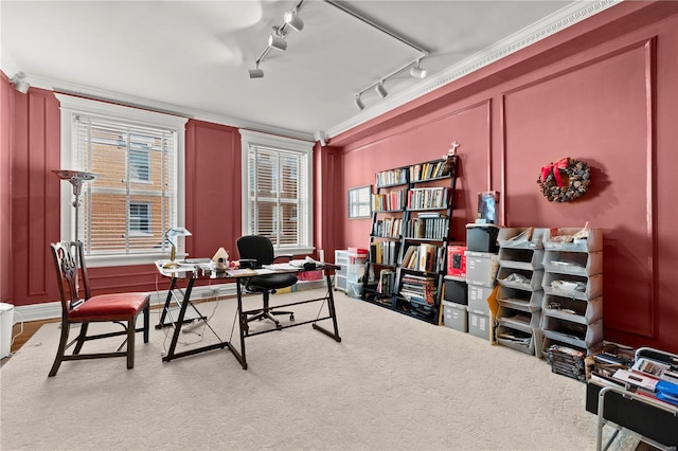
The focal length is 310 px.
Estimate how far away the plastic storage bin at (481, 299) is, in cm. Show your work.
Edge pixels: (480, 285), (480, 313)
Physical span ≈ 28.4 cm
Span in pixels = 313 - 285 = 28 px
Distance from the camera = focal length · physical span / span in pixels = 310 · 28.4 / 28 = 314.4 cm
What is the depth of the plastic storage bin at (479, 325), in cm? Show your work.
Edge pixels: (469, 311), (488, 340)
Physical span ≈ 35.3 cm
Span in pixels = √((488 - 469)² + (340 - 311)²) = 35 px
Distance from the camera = focal length · physical span / span in pixels = 310 · 35.3 / 35 = 312.7 cm
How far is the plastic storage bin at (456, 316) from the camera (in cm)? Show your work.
Edge pixels: (443, 300), (467, 332)
Physical span ≈ 43.5 cm
Span in pixels = √((467 - 443)² + (332 - 300)²) = 40 px
Distance from the camera = focal length · physical span / span in pixels = 310 · 43.5 / 40 = 337.1 cm
